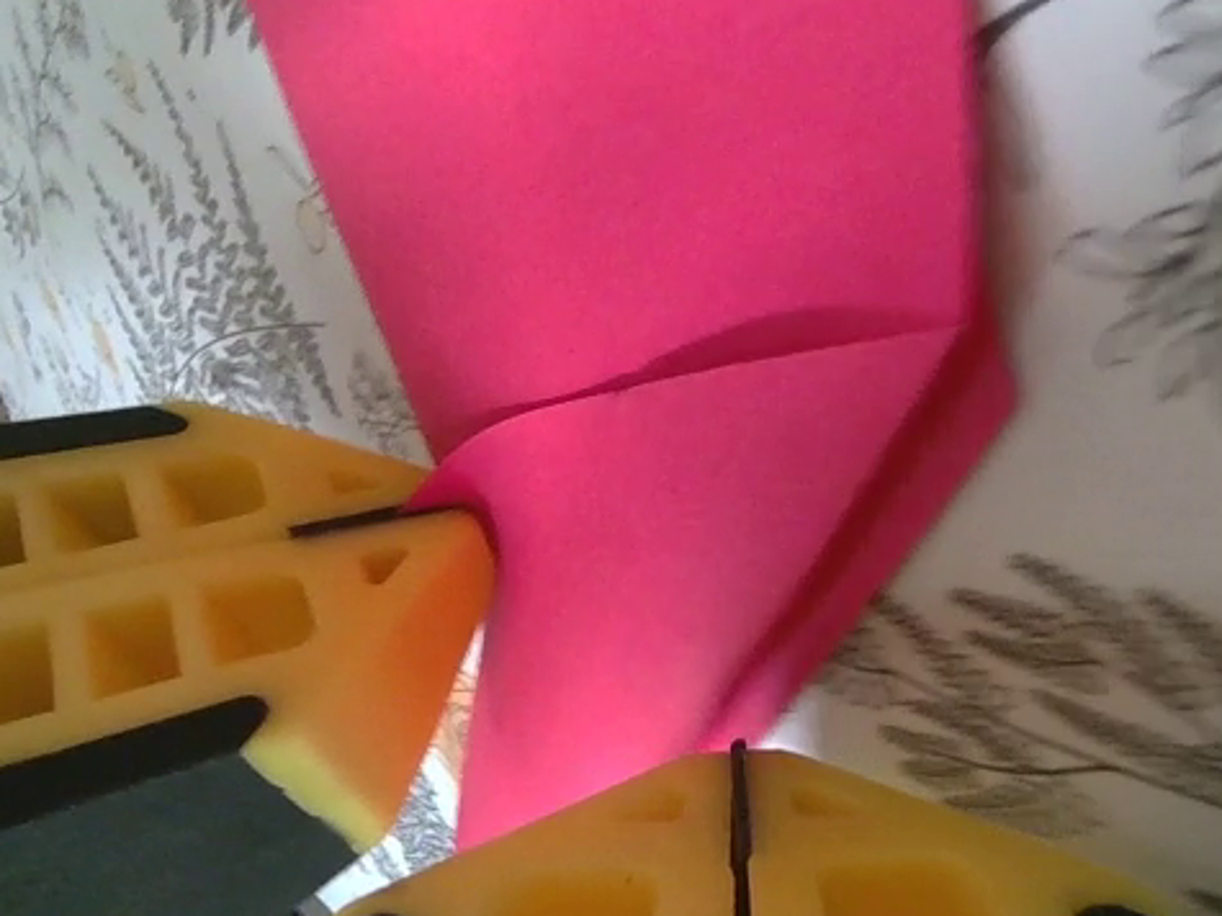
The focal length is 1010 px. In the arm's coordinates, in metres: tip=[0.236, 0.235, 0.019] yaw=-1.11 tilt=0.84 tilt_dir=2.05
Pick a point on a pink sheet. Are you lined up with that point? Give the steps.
Pink sheet: at (621, 55)
Going straight down, the gripper lands at: (797, 755)
Error right in the image ≈ -0.019 m
Error up in the image ≈ 0.063 m
Image right, in the arm's axes = (cos(yaw), sin(yaw)) = (cos(-1.11), sin(-1.11)) = (0.445, -0.896)
Image up, in the arm's axes = (-sin(yaw), cos(yaw)) = (0.896, 0.445)
Move = error right * image right + error up * image up = -0.019 * (0.445, -0.896) + 0.063 * (0.896, 0.445) = (0.048, 0.045) m
Goal = tip + move = (0.236, 0.235) + (0.048, 0.045) = (0.284, 0.280) m
Distance to move = sqrt(0.048^2 + 0.045^2) = 0.066 m
Lined up (within 0.02 m)? 0.066 >= 0.02, so no
